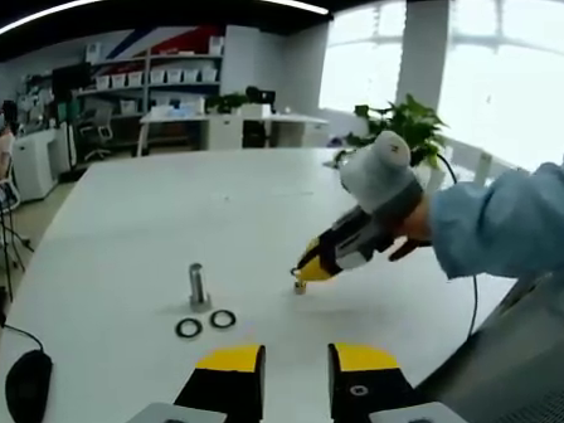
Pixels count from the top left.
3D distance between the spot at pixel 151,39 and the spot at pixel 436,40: 5.13 m
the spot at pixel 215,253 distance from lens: 0.47 m
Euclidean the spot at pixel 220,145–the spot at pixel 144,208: 2.65 m
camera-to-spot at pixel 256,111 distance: 3.23 m
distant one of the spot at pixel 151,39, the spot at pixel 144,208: the spot at pixel 151,39
